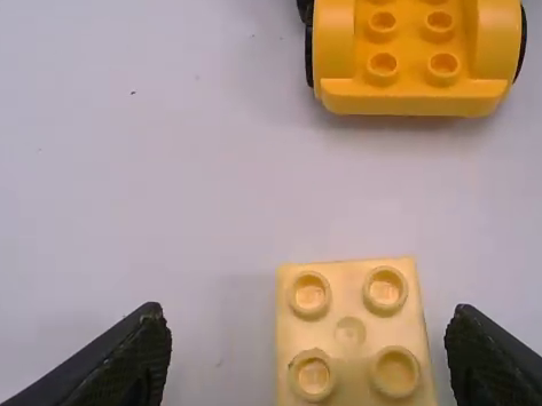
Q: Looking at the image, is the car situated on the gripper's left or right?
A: I'm going with right.
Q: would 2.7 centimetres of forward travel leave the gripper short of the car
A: yes
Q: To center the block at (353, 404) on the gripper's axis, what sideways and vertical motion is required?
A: Move 0.9 centimetres to the right and 0.7 centimetres down.
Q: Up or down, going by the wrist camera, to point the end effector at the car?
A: Up, in the camera frame.
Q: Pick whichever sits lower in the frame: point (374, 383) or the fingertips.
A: Point (374, 383) is lower in the frame.
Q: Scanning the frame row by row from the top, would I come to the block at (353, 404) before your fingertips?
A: No.
